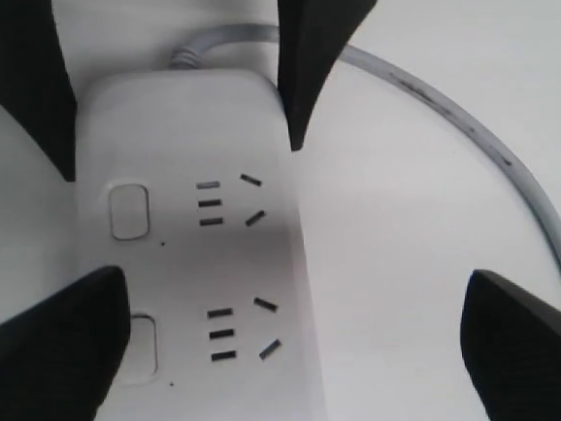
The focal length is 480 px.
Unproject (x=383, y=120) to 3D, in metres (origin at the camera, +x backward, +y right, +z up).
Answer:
(-0.204, 0.044, 0.039)

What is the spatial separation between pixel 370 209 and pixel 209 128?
76 millimetres

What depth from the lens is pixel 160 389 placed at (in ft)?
0.455

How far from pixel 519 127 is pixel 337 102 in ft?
0.278

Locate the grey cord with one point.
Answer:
(494,151)

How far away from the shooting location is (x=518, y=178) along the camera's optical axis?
0.682 ft

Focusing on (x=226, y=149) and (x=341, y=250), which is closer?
(x=226, y=149)

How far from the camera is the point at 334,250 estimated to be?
0.621 ft

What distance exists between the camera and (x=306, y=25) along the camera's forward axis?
13.6cm

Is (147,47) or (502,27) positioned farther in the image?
(502,27)

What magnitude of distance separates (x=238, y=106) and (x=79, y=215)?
0.200 ft

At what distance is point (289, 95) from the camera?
0.162 metres

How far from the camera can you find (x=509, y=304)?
9.9cm

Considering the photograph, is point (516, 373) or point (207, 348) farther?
point (207, 348)

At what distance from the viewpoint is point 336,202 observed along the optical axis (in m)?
0.193

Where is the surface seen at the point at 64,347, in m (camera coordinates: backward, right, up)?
(-0.093, -0.041, -0.026)

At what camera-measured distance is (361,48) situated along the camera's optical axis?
209 millimetres

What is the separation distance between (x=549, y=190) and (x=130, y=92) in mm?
178
